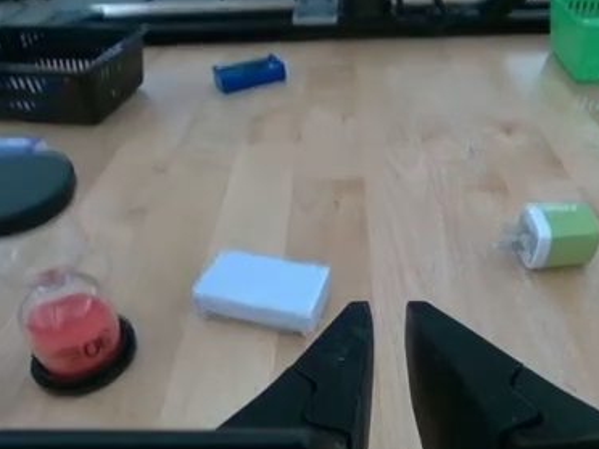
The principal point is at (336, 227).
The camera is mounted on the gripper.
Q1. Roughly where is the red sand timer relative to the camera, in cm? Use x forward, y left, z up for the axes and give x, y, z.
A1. [17.3, 11.2, 0.8]

